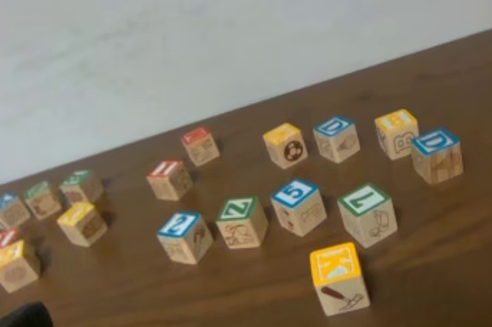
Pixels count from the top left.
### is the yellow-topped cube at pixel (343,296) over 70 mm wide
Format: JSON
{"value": false}

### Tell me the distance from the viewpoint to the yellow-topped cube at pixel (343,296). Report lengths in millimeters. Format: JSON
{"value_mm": 291}

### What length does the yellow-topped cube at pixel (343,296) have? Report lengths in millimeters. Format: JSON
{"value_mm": 42}

